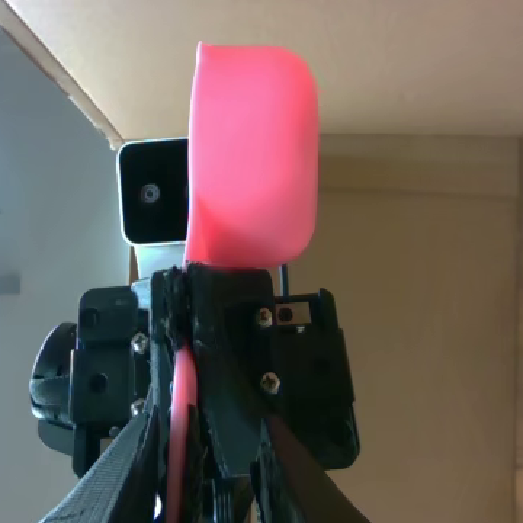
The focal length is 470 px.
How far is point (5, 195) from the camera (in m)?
2.28
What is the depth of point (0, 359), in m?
2.24
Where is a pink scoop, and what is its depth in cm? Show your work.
Pixel: (249, 146)
Endpoints: (249, 266), (257, 47)
Size in the image = sqrt((257 - 249)^2 + (266 - 47)^2) = 219 px
Actual size ≈ 5.8 cm
Depth = focal length * actual size / size in the image = 470 * 5.8 / 219 = 12.4 cm
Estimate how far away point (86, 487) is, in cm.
6.3
